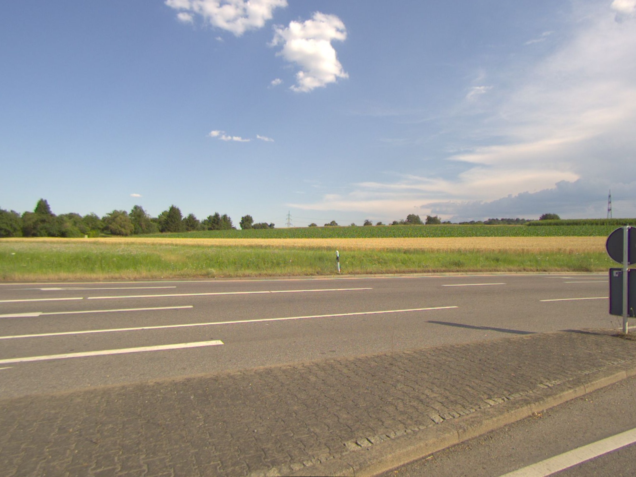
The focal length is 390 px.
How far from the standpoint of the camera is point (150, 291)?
36.0 feet

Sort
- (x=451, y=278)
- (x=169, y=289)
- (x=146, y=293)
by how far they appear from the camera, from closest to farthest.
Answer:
(x=146, y=293) < (x=169, y=289) < (x=451, y=278)

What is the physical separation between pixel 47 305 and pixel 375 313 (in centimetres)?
718

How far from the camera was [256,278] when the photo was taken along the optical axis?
49.5 feet

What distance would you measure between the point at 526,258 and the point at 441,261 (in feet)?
22.8

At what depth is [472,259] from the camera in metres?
21.3

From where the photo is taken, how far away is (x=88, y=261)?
1678cm

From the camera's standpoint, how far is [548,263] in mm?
21292

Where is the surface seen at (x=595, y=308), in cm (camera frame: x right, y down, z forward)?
(653, 159, 927)

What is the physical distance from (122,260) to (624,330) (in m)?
17.2

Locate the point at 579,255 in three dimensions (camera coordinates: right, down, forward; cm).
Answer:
(1633, 101, 2463)

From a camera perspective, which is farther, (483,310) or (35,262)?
(35,262)

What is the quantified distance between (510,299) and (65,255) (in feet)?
57.5

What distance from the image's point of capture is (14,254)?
16409 mm

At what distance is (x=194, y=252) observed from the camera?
1917 cm

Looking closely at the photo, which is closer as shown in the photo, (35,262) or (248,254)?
(35,262)

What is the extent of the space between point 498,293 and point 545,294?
52.2 inches

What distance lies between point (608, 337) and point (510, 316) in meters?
2.09

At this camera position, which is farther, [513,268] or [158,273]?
[513,268]

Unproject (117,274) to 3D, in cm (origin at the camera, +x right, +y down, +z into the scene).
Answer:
(-738, 128, 1431)

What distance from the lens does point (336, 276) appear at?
16.4 metres

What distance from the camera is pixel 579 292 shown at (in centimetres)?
1229

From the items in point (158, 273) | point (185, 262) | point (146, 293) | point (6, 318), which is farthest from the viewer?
point (185, 262)
